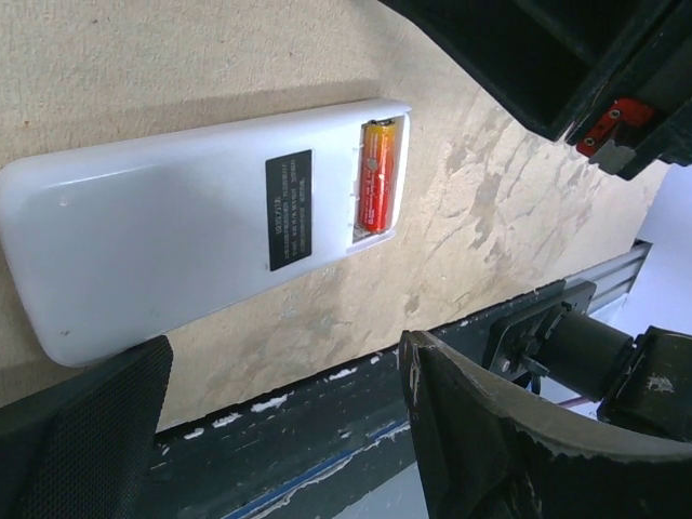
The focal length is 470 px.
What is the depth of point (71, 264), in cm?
10.7
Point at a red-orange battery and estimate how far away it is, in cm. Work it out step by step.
Location: (376, 167)
Opposite edges: (372, 232), (380, 122)
Apparent size = √((380 - 372)² + (232 - 122)²) = 110 px
Actual size ≈ 4.0 cm
Depth = focal length · actual size / apparent size = 470 · 4.0 / 110 = 17.1 cm
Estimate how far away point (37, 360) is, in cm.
12.8
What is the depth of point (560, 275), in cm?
41.2
